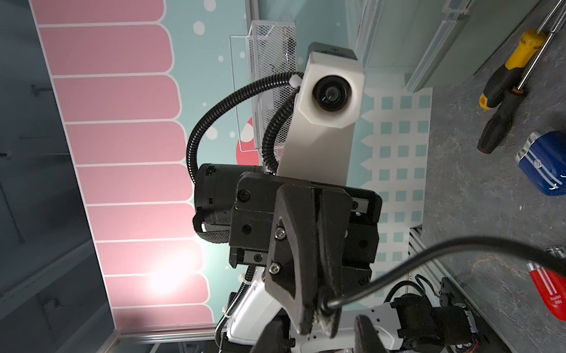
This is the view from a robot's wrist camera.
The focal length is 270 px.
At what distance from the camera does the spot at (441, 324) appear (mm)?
447 mm
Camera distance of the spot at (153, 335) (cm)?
88.8 cm
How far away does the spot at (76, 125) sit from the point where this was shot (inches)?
31.0 in
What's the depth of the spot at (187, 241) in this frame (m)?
0.832 m
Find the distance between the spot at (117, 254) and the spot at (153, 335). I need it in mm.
267 mm
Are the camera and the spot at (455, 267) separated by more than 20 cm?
yes
